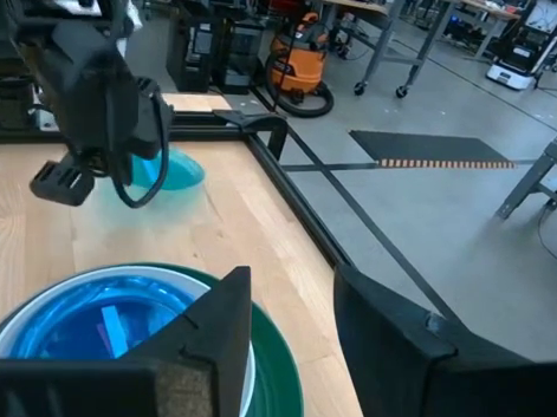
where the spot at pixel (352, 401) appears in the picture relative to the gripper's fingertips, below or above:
below
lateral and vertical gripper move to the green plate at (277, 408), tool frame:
7 mm right and 194 mm down
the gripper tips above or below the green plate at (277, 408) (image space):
above
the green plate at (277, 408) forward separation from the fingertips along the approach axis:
135 mm
